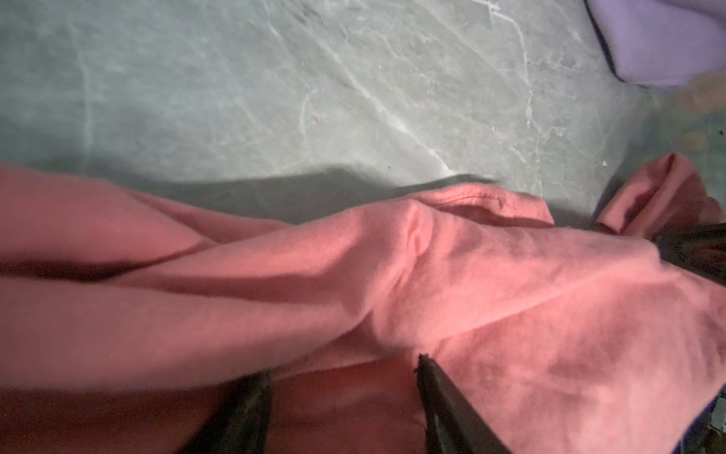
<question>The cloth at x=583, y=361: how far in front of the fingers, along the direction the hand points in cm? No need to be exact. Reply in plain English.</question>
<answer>To be level with the cloth at x=583, y=361, the gripper must still advance 2 cm.</answer>
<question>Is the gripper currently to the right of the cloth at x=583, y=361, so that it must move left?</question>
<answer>No</answer>
